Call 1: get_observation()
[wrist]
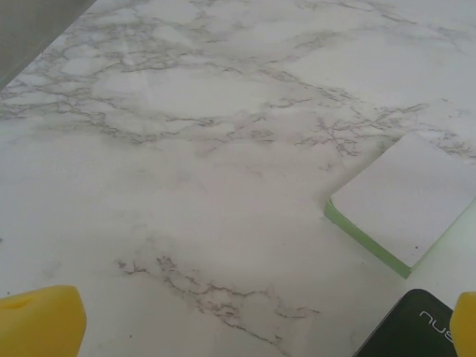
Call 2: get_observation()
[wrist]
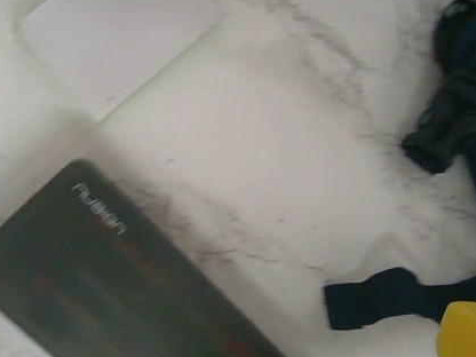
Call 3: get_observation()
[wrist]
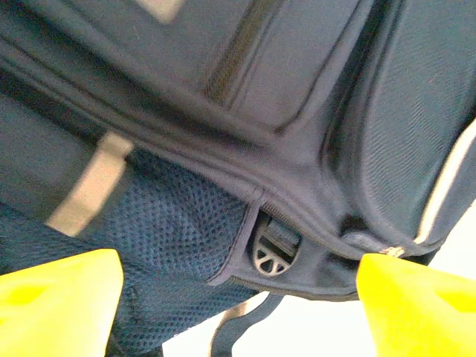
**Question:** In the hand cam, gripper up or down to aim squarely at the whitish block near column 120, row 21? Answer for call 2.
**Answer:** up

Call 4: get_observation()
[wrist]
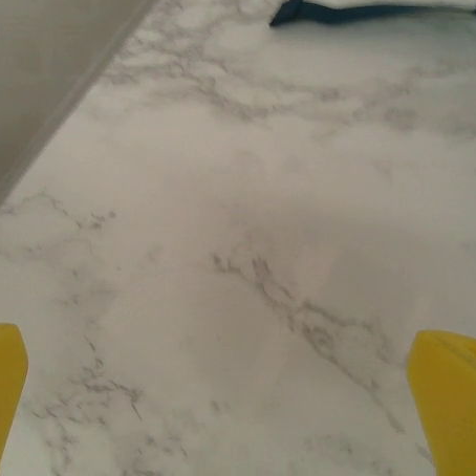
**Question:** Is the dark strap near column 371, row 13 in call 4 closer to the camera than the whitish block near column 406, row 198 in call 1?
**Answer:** nope

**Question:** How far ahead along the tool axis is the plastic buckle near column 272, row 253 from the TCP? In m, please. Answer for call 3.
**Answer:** 0.060

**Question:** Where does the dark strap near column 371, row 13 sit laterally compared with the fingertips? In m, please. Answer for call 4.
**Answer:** right by 0.082

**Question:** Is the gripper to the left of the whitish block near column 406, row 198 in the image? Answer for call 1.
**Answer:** yep

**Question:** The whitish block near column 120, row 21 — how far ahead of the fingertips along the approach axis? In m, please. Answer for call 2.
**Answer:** 0.141

